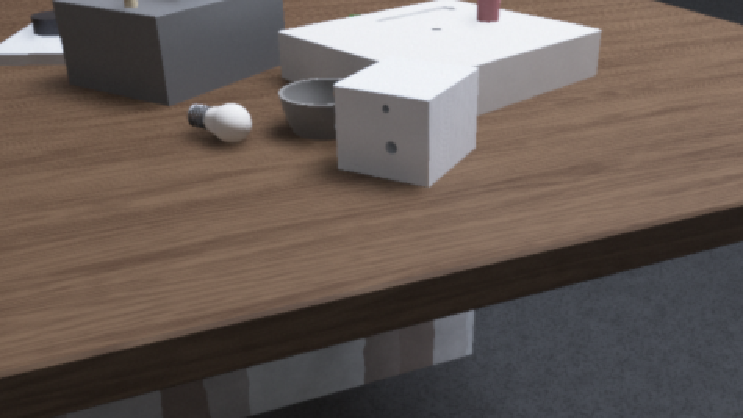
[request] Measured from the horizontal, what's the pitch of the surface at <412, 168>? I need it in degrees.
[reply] 90
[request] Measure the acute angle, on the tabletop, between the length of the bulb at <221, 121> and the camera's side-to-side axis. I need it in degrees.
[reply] 32
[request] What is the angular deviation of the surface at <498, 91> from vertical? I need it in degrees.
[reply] 0
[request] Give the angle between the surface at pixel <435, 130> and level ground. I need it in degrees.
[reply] 90
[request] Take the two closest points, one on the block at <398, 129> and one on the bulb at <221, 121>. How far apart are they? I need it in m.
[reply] 0.079
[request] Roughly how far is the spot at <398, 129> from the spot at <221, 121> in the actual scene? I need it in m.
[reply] 0.138
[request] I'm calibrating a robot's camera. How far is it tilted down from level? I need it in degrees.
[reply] 26
